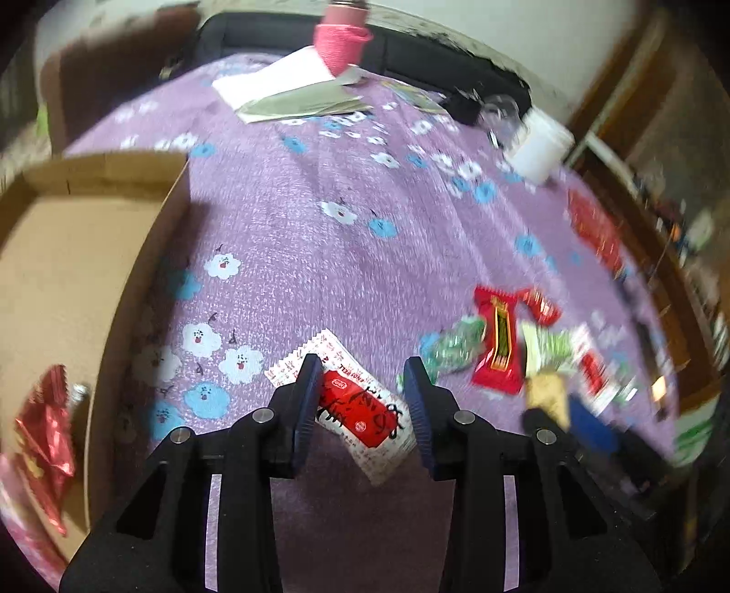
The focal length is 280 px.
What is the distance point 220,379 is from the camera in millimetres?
114

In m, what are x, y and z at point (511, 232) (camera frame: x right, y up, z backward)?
(0.140, 0.061, -0.231)

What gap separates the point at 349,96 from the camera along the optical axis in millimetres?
296

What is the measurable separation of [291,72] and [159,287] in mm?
343

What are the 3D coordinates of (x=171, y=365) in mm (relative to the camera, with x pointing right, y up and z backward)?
(-91, -32, -109)

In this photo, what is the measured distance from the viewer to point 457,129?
0.366 metres

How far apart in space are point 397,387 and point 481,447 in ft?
0.250

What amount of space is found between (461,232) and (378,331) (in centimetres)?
11.9

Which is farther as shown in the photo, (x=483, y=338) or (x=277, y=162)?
(x=277, y=162)

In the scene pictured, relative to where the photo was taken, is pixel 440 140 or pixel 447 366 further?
pixel 440 140

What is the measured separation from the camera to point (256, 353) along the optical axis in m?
0.126

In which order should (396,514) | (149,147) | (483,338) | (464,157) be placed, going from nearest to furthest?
1. (396,514)
2. (483,338)
3. (149,147)
4. (464,157)

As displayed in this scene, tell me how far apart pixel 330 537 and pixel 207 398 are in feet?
0.273

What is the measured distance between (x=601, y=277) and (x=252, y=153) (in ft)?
1.428

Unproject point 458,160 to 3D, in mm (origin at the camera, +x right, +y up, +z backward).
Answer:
(107, 152, -270)

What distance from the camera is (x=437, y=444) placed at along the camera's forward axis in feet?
0.228

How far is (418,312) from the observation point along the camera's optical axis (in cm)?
16.5

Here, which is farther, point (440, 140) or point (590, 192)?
point (590, 192)

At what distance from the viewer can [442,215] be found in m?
0.219

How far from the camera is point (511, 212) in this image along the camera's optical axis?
234mm

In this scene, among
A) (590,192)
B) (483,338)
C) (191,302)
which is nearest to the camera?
(191,302)

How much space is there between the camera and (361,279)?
16.5 centimetres

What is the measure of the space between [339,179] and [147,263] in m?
0.156
